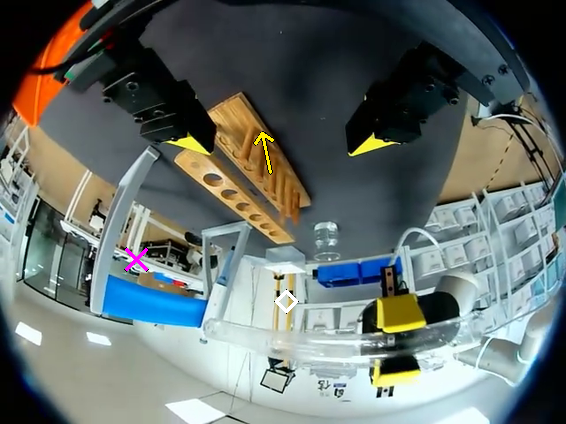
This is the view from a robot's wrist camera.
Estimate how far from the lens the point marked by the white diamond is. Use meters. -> 2.32
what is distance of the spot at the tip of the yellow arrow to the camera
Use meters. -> 0.21
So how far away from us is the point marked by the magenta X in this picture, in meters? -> 1.31
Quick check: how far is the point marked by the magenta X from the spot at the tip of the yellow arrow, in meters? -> 1.76
